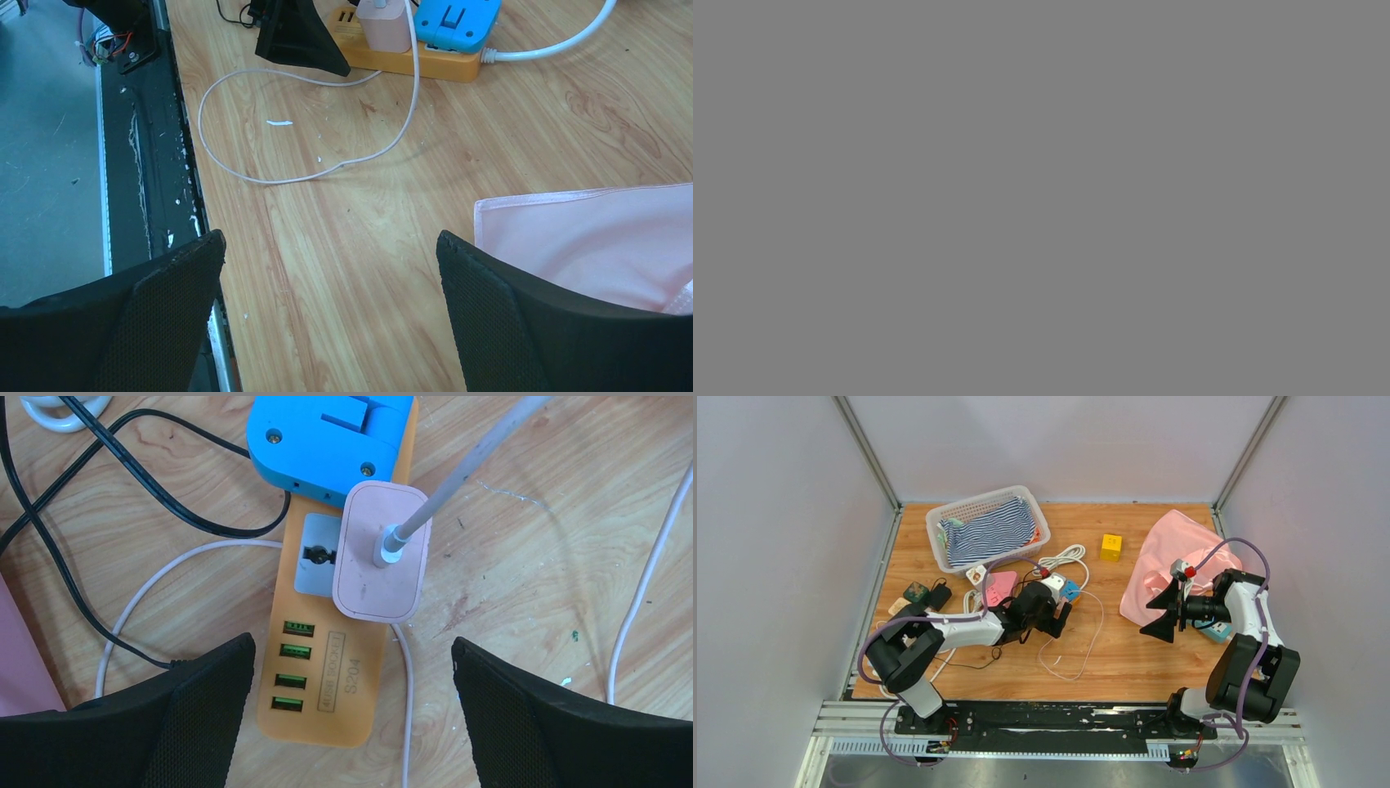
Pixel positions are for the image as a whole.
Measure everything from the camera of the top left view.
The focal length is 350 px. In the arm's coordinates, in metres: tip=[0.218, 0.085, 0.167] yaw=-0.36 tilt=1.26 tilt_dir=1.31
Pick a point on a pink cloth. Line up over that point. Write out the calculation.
Pink cloth: pixel (588, 237)
Where the gripper would land: (390, 285)
Offset right in the picture ≈ 0.145 m
Offset up in the picture ≈ 0.026 m
Picture right, in the arm's axes = (cos(yaw), sin(yaw)) = (cos(-0.36), sin(-0.36)) = (0.936, -0.352)
Picture up, in the arm's axes = (-sin(yaw), cos(yaw)) = (0.352, 0.936)
Move = offset right · picture right + offset up · picture up = 0.145 · (0.936, -0.352) + 0.026 · (0.352, 0.936) = (0.145, -0.027) m
New position = tip + move = (0.218, 0.085) + (0.145, -0.027) = (0.363, 0.058) m
Length of the move = √(0.145² + (-0.027)²) = 0.147 m
Lined up before moving (within 0.02 m)? 0.147 ≥ 0.02, so no
